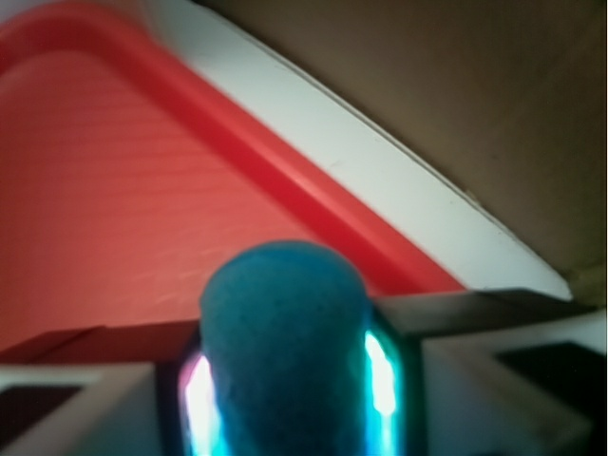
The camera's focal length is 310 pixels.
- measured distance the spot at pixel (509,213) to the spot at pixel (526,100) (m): 0.055
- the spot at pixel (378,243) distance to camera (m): 0.117
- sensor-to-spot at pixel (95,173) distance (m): 0.129
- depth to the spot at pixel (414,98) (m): 0.132
